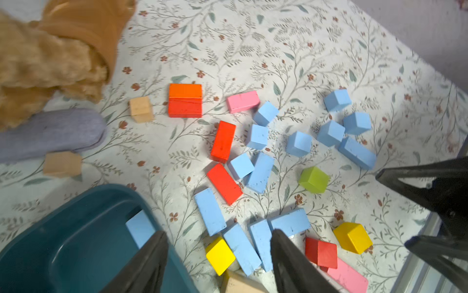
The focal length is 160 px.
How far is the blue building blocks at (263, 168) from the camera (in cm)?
26.1
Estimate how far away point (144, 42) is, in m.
0.330
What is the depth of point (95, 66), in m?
0.227
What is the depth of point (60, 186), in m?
0.241
